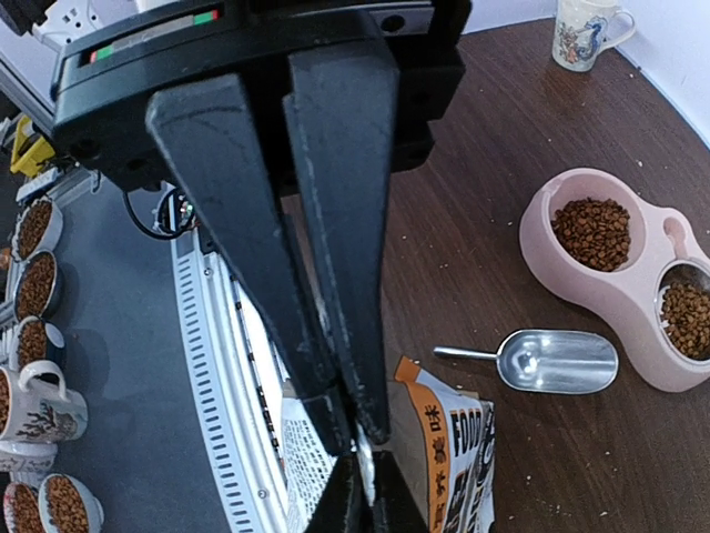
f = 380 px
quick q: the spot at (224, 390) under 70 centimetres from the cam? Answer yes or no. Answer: Yes
